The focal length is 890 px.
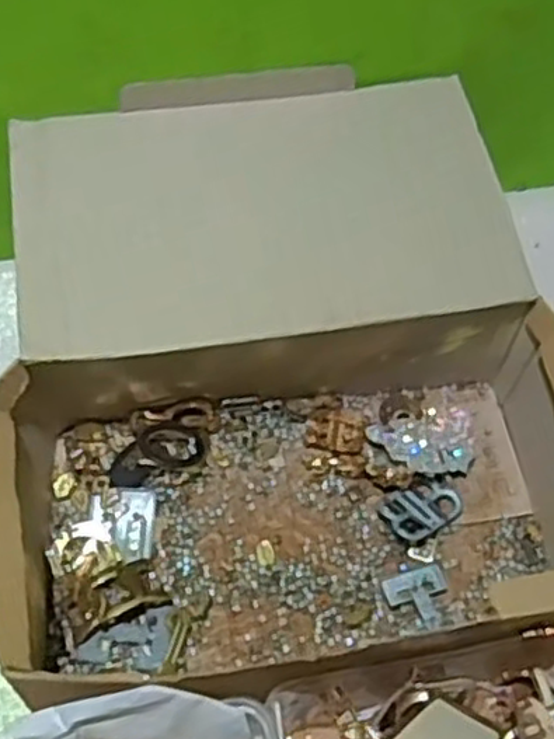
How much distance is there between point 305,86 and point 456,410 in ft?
0.813

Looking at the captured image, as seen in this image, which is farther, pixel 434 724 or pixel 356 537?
pixel 356 537

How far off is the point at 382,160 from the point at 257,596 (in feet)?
0.974

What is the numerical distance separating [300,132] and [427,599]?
1.046 ft

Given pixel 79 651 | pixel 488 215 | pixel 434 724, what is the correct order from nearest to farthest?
pixel 434 724
pixel 79 651
pixel 488 215

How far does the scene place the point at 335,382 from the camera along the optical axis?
1.989ft

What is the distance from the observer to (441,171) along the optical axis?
595 mm

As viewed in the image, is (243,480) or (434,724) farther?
(243,480)

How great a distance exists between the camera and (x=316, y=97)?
62.7 centimetres

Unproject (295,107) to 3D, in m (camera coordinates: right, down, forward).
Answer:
(0.013, -0.182, 0.622)

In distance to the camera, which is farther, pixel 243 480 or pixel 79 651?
pixel 243 480

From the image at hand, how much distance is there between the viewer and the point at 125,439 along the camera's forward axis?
61.1 centimetres

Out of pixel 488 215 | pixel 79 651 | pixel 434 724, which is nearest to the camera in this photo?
pixel 434 724

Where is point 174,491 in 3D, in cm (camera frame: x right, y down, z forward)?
(-6.7, 8.0, 58.5)

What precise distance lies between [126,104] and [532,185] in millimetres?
341

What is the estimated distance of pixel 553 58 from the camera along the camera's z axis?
0.666 metres

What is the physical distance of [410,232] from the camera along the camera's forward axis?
0.577 meters

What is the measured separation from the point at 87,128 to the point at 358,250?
0.200 metres

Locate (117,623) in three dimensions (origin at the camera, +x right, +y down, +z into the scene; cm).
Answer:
(-9.5, 15.1, 53.0)

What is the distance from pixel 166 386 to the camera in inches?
23.14

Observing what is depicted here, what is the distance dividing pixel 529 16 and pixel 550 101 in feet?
0.240

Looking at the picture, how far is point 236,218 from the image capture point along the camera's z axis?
58.2 centimetres

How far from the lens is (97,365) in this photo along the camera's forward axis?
539mm
